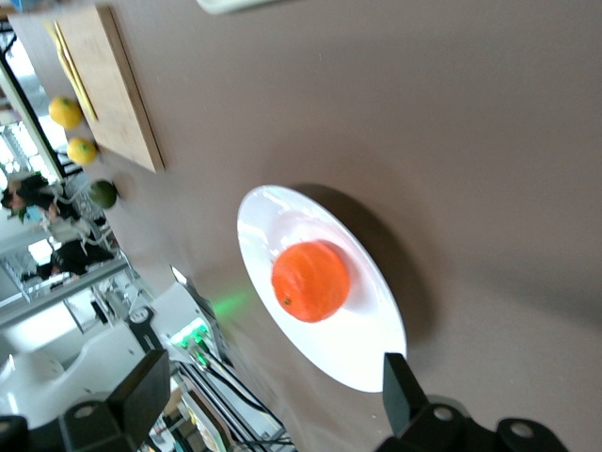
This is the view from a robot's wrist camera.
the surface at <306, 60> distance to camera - 0.259 meters
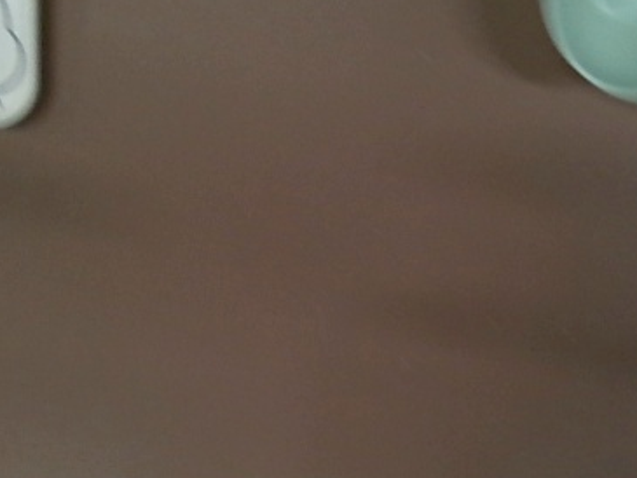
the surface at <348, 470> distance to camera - 0.506 meters
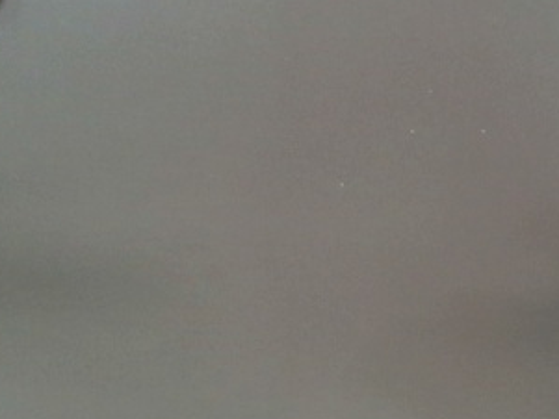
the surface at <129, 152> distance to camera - 0.580 meters
